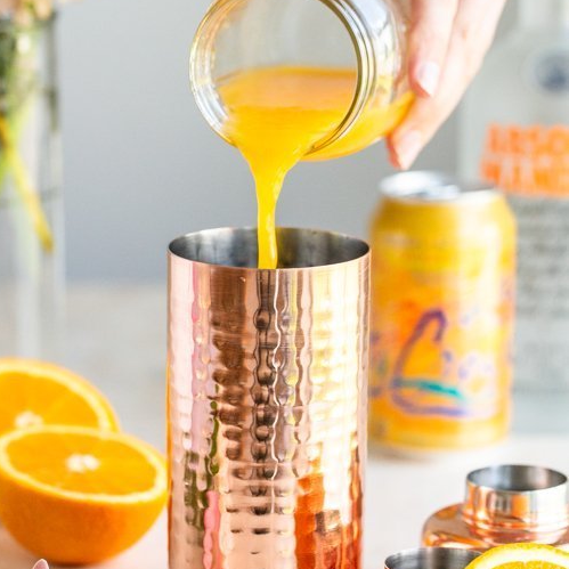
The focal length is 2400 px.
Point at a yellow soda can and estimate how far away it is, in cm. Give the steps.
Pixel: (440, 315)
Endpoints: (438, 452), (442, 176)
Span in pixels = sqrt((442 - 438)**2 + (452 - 176)**2) = 276 px
True span ~ 12.6 cm
Distance = focal length * true span / span in pixels = 2400 * 12.6 / 276 = 109.6 cm
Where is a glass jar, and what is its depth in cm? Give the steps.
Pixel: (311, 40)
Endpoints: (195, 38), (405, 40)
Span in pixels = sqrt((405 - 195)**2 + (40 - 38)**2) = 210 px
True span ~ 8.1 cm
Distance = focal length * true span / span in pixels = 2400 * 8.1 / 210 = 92.6 cm
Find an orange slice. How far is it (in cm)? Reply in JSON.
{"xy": [75, 490], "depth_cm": 96.3}
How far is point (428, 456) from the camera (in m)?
1.103
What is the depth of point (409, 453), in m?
1.106
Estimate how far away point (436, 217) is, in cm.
108.5
